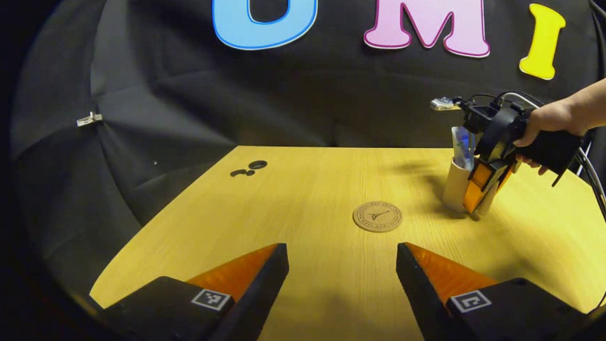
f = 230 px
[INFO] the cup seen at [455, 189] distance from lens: 12.9in
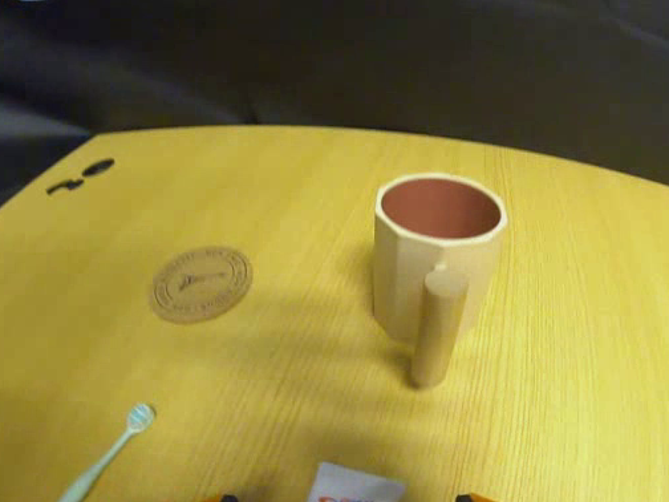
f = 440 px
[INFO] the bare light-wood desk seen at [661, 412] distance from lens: 8.4in
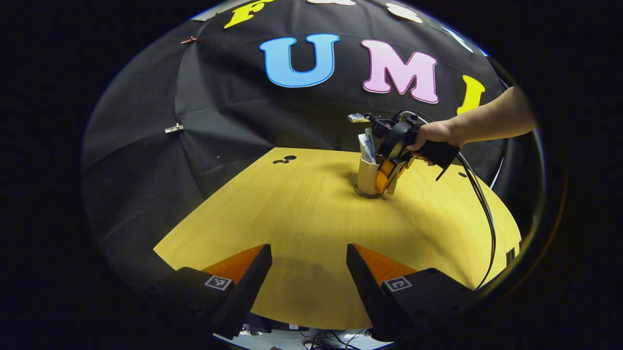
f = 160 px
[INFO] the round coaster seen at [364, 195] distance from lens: 15.4in
